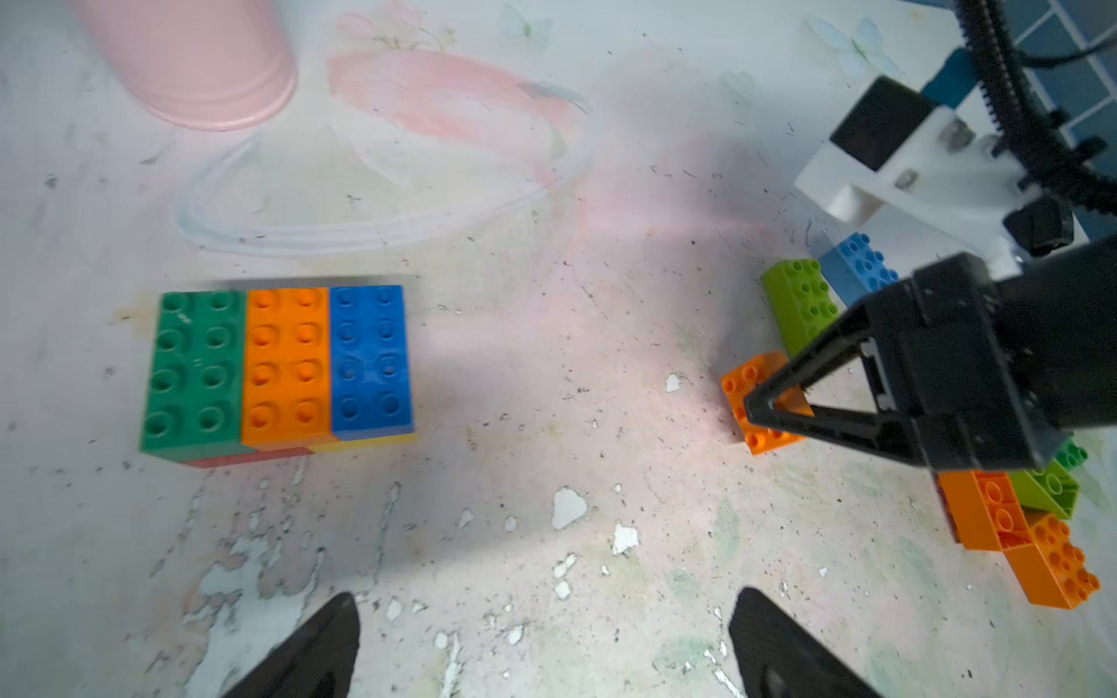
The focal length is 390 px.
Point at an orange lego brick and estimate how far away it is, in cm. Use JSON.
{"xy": [284, 415], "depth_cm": 15.8}
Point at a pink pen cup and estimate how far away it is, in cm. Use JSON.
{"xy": [199, 56], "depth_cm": 19.9}
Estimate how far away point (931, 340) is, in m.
0.127
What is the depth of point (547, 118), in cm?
28.4
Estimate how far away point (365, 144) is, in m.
0.245
